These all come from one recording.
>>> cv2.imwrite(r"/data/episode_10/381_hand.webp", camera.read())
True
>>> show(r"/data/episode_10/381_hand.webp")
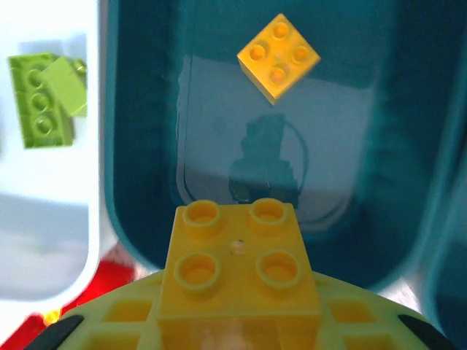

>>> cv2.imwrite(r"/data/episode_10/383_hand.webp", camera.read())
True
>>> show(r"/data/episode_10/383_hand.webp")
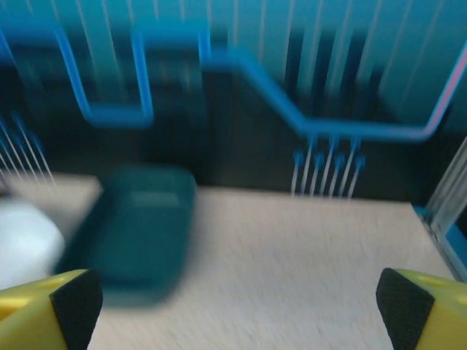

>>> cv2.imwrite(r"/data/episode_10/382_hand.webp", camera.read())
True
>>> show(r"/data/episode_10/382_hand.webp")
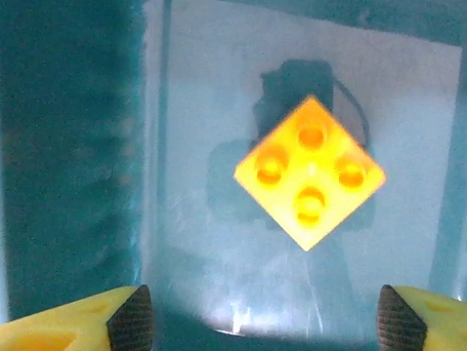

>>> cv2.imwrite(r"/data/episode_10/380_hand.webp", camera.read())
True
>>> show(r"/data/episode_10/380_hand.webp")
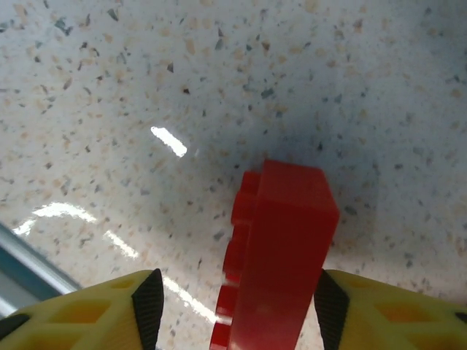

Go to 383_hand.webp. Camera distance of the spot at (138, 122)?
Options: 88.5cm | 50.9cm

50.9cm

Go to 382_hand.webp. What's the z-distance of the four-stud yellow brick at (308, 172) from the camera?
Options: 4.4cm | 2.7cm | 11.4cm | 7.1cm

11.4cm

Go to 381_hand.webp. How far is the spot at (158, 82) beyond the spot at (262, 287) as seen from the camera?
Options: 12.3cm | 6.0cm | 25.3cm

12.3cm

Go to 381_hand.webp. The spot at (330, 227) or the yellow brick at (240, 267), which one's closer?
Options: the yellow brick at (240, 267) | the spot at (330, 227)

the yellow brick at (240, 267)

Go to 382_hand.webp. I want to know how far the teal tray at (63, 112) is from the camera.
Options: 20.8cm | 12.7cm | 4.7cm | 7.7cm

12.7cm

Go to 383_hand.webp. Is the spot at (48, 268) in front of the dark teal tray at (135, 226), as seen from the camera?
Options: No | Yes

Yes

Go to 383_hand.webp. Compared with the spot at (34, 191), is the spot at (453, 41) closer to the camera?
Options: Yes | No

Yes

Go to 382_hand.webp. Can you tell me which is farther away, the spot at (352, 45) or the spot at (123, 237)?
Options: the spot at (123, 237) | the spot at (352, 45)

the spot at (123, 237)

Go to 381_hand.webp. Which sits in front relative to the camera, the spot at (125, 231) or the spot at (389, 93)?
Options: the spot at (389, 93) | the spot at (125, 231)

the spot at (125, 231)

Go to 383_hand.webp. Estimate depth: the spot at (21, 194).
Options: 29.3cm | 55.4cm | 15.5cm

55.4cm

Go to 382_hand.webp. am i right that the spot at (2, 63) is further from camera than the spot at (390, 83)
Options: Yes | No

No

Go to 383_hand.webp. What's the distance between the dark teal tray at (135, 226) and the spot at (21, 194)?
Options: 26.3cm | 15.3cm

26.3cm

